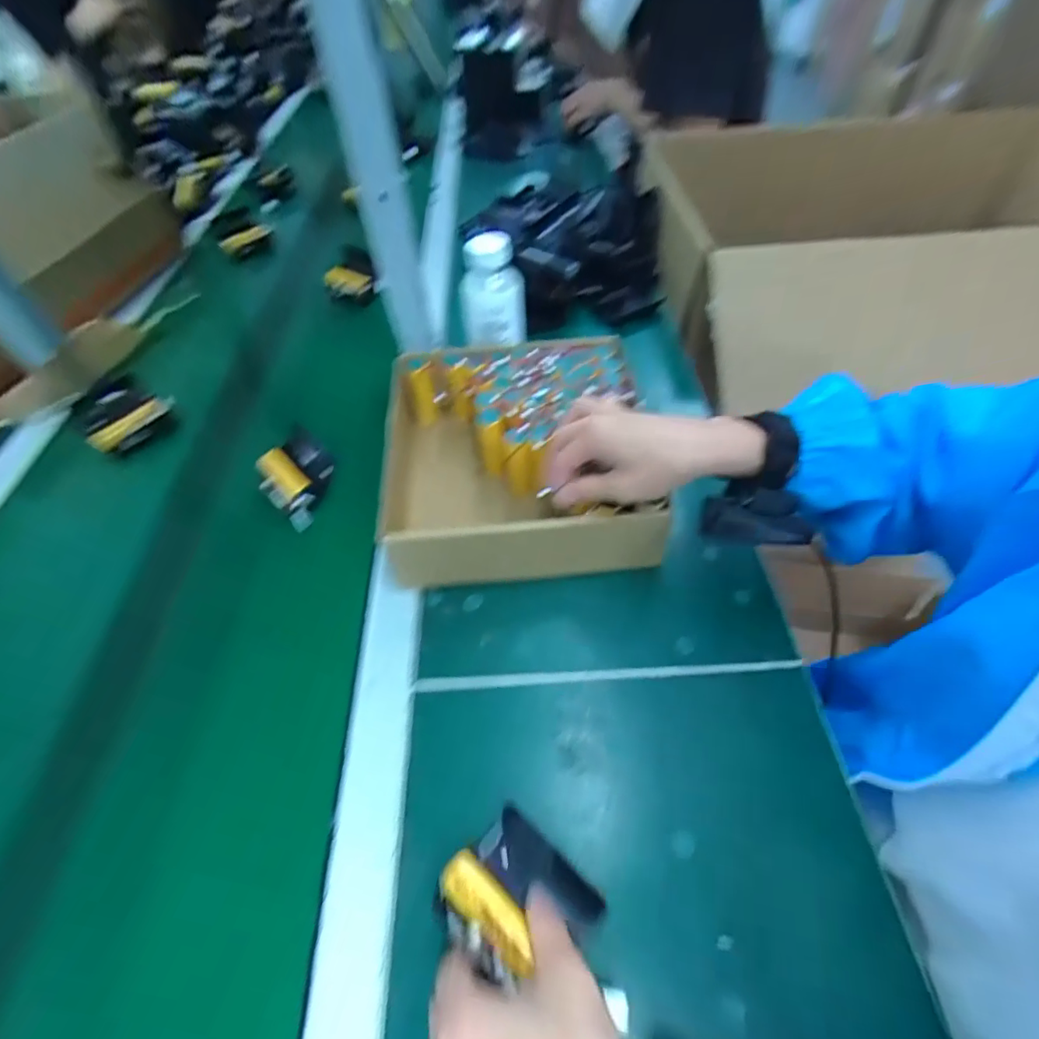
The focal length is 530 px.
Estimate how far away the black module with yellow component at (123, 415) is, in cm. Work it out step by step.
Edge pixels: (89, 443), (168, 399)
True size ≈ 10.2 cm
Apparent size = √((168 - 89)² + (443 - 399)²) = 90 px
Distance from the camera = focal length · true size / apparent size = 530 · 10.2 / 90 = 60.1 cm
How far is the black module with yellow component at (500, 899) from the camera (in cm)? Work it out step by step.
Edge pixels: (501, 811), (602, 918)
True size ≈ 8.3 cm
Apparent size = √((602 - 501)² + (918 - 811)²) = 147 px
Distance from the camera = focal length · true size / apparent size = 530 · 8.3 / 147 = 29.9 cm
